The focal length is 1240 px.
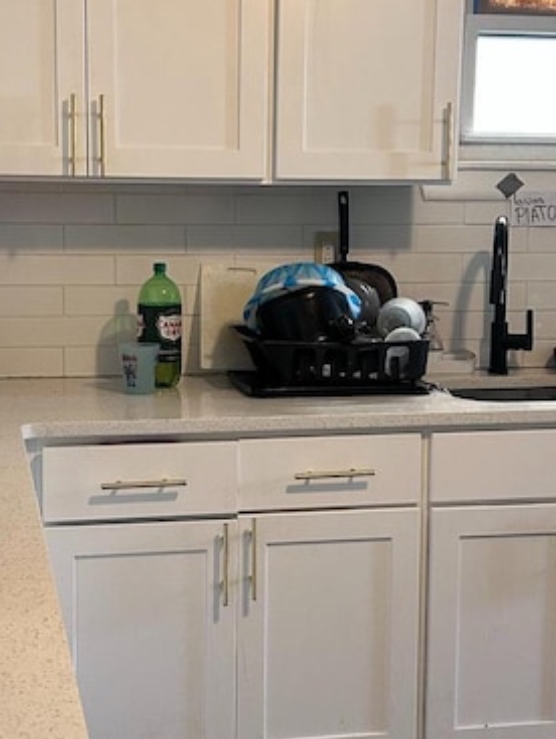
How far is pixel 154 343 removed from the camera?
9.44 ft

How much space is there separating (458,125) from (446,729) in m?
1.42

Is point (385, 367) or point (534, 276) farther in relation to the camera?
point (534, 276)

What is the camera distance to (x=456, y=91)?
289 centimetres

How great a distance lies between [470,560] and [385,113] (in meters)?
1.03

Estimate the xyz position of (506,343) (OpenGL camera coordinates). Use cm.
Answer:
(59, 7, -321)

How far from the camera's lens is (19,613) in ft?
4.68

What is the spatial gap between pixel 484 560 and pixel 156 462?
78 centimetres

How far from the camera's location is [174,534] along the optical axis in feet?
8.50

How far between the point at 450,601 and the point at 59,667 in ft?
5.30

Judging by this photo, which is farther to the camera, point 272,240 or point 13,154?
point 272,240

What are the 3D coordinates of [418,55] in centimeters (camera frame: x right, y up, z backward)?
(32, 72, -286)

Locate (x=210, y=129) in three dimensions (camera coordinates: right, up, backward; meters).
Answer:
(-0.15, 0.54, -2.77)

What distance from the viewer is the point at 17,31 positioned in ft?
8.68

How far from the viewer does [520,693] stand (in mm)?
2842

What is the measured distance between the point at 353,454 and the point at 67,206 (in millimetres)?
969

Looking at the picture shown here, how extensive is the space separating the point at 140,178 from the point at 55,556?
2.81 feet

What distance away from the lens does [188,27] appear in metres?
2.73

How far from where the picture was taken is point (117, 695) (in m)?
2.60

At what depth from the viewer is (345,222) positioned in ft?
10.3

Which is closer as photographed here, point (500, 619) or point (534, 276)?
point (500, 619)
